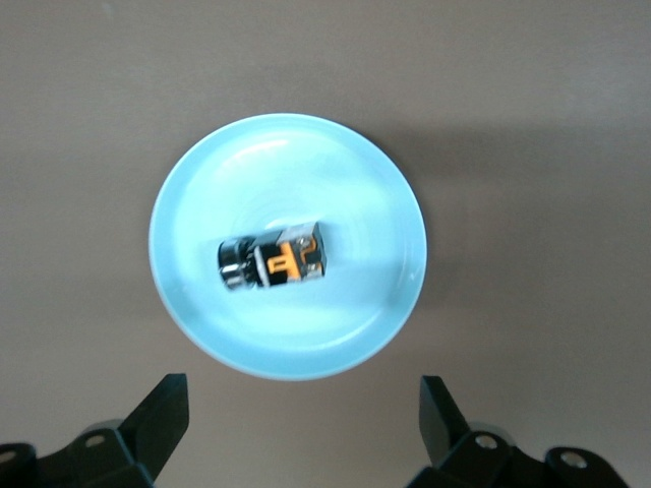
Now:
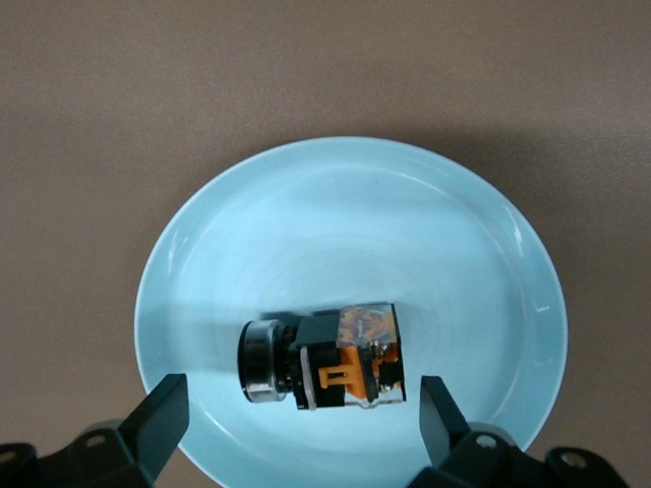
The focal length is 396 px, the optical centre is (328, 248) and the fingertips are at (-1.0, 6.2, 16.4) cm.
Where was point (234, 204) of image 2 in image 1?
[208, 165]
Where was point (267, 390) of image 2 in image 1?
[239, 282]
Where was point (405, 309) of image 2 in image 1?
[326, 225]
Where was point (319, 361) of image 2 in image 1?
[268, 254]
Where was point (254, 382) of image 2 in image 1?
[231, 277]
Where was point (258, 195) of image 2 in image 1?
[224, 157]
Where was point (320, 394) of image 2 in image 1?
[271, 278]
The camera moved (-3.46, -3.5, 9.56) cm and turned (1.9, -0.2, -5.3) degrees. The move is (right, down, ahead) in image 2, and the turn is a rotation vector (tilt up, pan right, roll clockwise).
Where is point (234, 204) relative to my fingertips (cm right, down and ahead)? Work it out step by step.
Same point in image 1: (208, 165)
Lens distortion: small
With the camera's turn undone = (208, 165) rotated by (-1.9, 0.2, 5.3) degrees = (218, 168)
Parallax in y = 168 - 204 = -36 px
Pixels from centre = 168 - 248 = -80 px
Depth = (focal length · move down - pixels from centre · move ahead) / parallax = (396 · (-3.5) - (-80) · 9.56) / (-36) = (-1386 - (-764.8)) / (-36) = -621.2 / (-36) = 17.3 cm
Right of the camera = (x - centre x) · depth / focal length = (234 - 328) · 17.3 / 396 = -4.1 cm
Down from the camera = (y - centre y) · depth / focal length = (204 - 248) · 17.3 / 396 = -1.9 cm
Offset = (right, down, depth) - fingertips = (-4.1, -1.9, 17.3) - (-1.0, 6.2, 16.4) = (-3.1, -8.1, 0.9) cm
Between the fingers? no
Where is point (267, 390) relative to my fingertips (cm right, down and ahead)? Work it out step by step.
Same point in image 1: (239, 282)
Lens distortion: small
With the camera's turn undone = (239, 282) rotated by (-1.9, 0.2, 5.3) degrees = (237, 287)
Parallax in y = 287 - 390 = -103 px
Pixels from centre = 287 - 248 = 39 px
Depth = (focal length · move down - pixels from centre · move ahead) / parallax = (396 · (-3.5) - 39 · 9.56) / (-103) = (-1386 - 372.84) / (-103) = -1758.84 / (-103) = 17.1 cm
Right of the camera = (x - centre x) · depth / focal length = (267 - 328) · 17.1 / 396 = -2.6 cm
Down from the camera = (y - centre y) · depth / focal length = (390 - 248) · 17.1 / 396 = 6.1 cm
Offset = (right, down, depth) - fingertips = (-2.6, 6.1, 17.1) - (-1.0, 6.2, 16.4) = (-1.6, -0.1, 0.7) cm
Between the fingers? maybe
